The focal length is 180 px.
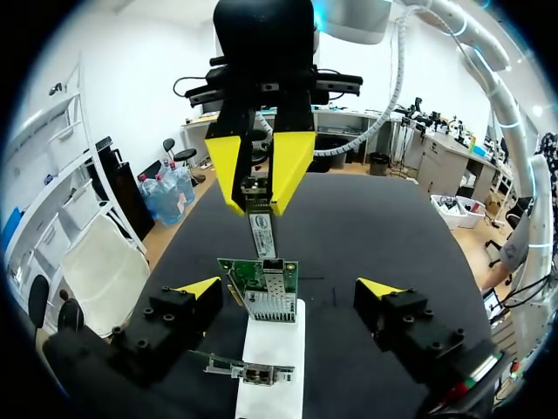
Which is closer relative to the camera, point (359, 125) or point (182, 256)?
point (182, 256)

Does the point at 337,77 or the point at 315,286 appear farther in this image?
the point at 315,286

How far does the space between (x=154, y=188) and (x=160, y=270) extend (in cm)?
149.2

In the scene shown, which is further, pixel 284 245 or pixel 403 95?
pixel 403 95

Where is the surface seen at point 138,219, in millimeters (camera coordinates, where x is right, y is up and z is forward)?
(-1433, -57, 1331)

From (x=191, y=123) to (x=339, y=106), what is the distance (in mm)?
2154

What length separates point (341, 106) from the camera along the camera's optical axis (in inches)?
88.87

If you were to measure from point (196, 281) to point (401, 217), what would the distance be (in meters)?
0.467

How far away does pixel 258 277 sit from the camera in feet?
0.483

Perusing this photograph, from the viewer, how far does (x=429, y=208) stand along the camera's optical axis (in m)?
0.416

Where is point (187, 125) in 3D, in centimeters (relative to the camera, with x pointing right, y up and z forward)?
(-141.8, 125.5, 211.5)

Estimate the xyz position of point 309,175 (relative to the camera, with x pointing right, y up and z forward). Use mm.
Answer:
(67, 118, 564)

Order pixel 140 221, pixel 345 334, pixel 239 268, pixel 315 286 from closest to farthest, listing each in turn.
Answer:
pixel 239 268 → pixel 345 334 → pixel 315 286 → pixel 140 221

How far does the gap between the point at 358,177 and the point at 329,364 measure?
20.44 inches

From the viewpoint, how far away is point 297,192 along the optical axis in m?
0.488

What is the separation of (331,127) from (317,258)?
2.536 m

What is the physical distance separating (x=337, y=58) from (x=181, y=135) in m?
2.548

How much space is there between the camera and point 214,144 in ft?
0.388

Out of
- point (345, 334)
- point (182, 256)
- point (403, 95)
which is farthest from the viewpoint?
point (403, 95)

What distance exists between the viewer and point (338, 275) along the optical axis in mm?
286

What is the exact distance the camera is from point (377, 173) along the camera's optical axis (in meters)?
2.113

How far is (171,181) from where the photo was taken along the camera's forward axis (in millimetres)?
1456

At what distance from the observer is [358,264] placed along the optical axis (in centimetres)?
29.9
